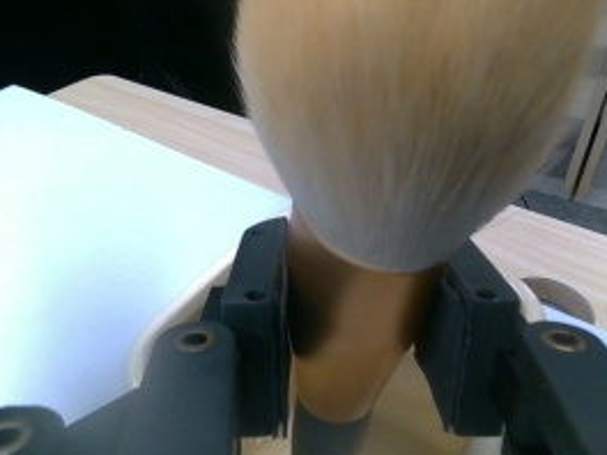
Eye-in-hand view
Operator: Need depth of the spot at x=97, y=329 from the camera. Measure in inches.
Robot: About 10.3 inches.
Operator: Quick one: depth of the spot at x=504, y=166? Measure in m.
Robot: About 0.063 meters.
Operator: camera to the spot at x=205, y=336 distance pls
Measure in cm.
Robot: About 7.1 centimeters.
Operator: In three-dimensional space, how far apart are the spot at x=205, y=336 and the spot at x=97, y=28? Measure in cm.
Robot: About 149.5 centimeters.
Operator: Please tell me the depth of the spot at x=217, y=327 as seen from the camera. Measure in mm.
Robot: About 73 millimeters.
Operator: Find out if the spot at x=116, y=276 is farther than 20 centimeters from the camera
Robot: Yes.
